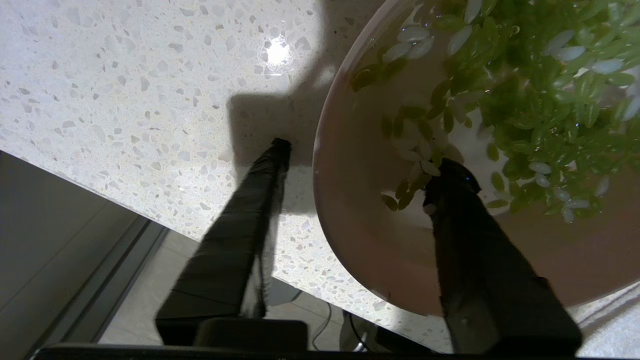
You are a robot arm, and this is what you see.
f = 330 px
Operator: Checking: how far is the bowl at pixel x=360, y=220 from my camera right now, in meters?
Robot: 0.114 meters.
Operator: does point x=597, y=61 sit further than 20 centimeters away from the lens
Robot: No.
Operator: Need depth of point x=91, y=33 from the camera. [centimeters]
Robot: 11.2 centimeters.
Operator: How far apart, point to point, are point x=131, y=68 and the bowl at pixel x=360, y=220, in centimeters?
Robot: 9.9 centimeters.
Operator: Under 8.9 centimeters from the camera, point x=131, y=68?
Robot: No.
